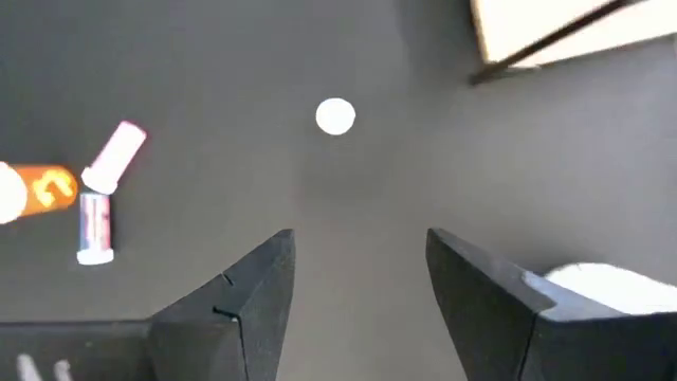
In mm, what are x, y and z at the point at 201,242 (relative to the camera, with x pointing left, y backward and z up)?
(130, -334, -53)

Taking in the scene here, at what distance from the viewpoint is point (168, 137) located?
327 mm

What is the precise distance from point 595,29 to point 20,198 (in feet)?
1.563

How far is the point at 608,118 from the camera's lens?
12.70 inches

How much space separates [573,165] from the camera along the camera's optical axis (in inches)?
12.84

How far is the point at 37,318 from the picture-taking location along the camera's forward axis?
34.2 cm

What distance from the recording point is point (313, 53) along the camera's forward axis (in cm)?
32.0

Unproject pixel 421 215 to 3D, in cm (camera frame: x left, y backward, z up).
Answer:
(-8.2, -33.0, -2.6)

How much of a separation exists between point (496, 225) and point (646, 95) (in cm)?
18.5

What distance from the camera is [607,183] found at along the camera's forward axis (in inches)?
12.88

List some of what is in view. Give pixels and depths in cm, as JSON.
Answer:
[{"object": "white disc", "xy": [335, 116], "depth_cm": 32.4}]

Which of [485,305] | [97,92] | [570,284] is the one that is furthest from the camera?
[97,92]

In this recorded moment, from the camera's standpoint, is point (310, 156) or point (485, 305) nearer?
point (485, 305)

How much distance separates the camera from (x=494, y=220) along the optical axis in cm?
33.0

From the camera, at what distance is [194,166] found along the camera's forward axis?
1.078ft

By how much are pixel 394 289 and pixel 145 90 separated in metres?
0.304

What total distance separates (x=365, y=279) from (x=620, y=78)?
306mm

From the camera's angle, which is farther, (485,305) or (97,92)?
(97,92)
